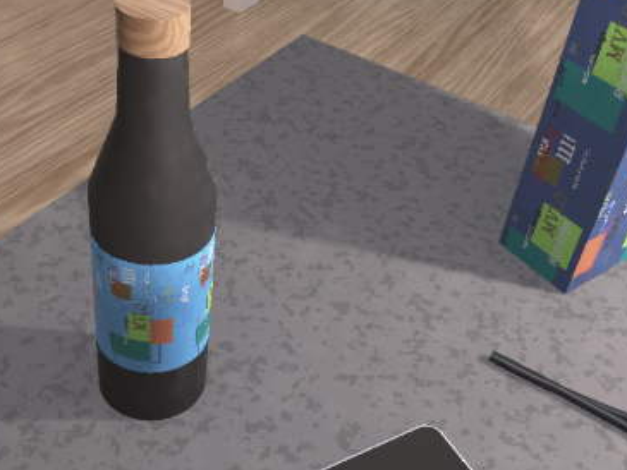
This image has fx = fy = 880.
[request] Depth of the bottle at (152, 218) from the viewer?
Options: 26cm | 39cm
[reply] 39cm
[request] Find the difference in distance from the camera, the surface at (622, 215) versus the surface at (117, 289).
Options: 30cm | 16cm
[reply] 16cm
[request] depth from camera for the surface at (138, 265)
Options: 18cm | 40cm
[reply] 40cm
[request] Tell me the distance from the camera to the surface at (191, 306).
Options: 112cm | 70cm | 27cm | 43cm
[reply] 43cm
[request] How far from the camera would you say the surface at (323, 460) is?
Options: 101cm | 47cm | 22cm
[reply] 47cm
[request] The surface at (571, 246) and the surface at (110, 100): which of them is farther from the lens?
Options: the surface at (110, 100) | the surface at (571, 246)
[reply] the surface at (110, 100)
